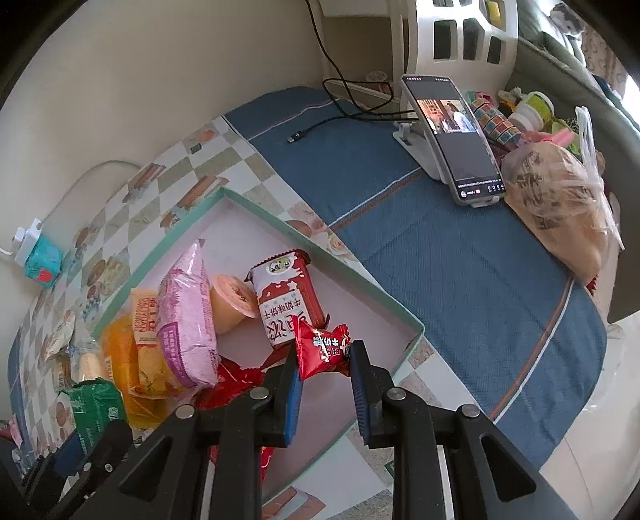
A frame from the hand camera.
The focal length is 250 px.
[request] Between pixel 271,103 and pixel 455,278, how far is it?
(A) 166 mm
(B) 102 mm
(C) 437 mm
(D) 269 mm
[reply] (C) 437 mm
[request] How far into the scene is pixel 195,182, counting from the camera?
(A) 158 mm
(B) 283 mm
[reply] (B) 283 mm
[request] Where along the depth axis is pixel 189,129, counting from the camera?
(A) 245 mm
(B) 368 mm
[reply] (B) 368 mm
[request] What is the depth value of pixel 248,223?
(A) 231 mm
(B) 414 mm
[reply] (A) 231 mm
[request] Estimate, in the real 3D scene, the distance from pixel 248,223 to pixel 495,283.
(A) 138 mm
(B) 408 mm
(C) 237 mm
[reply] (C) 237 mm
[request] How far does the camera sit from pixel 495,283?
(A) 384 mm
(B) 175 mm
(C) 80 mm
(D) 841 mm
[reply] (B) 175 mm
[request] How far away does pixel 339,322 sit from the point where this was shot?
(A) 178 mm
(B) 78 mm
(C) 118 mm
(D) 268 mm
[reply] (A) 178 mm
